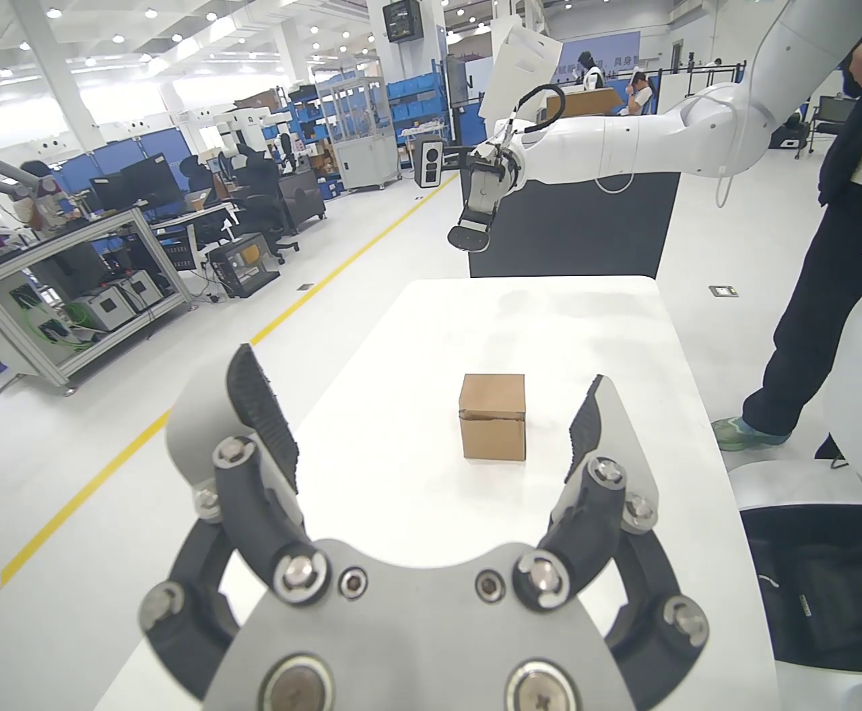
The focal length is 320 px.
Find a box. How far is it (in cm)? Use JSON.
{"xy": [492, 406], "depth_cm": 38.1}
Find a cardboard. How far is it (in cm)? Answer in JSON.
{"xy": [597, 102], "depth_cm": 100.6}
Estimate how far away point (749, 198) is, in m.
2.727
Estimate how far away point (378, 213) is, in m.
4.479
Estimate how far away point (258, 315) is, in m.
2.568
